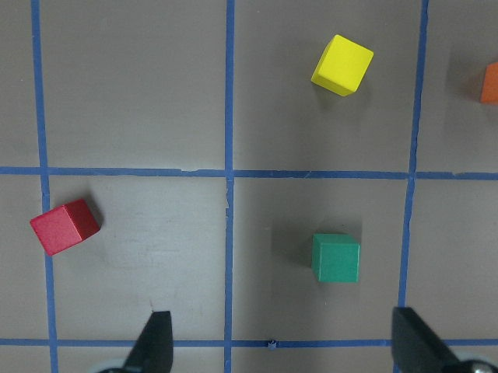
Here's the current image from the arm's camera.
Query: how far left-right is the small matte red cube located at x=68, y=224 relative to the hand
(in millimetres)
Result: 231 millimetres to the left to line up with the small matte red cube located at x=68, y=224.
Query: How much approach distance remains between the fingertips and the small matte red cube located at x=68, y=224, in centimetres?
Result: Estimated 26.4 centimetres.
